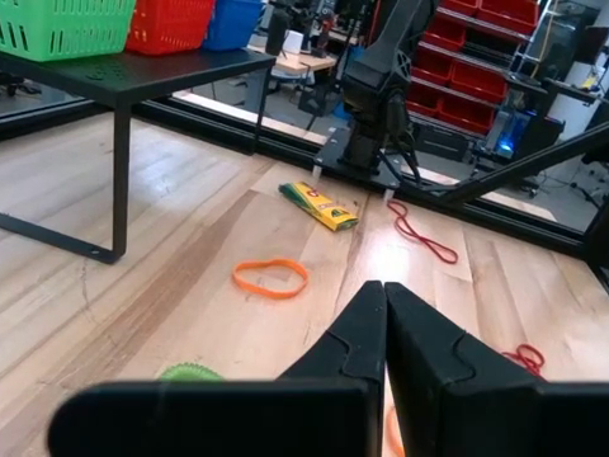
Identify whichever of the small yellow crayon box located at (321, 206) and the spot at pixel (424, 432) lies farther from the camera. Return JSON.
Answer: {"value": "small yellow crayon box located at (321, 206)"}
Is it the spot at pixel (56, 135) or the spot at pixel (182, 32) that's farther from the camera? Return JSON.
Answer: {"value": "spot at pixel (56, 135)"}
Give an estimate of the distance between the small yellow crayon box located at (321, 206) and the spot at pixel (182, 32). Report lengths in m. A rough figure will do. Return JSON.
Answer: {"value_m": 0.22}
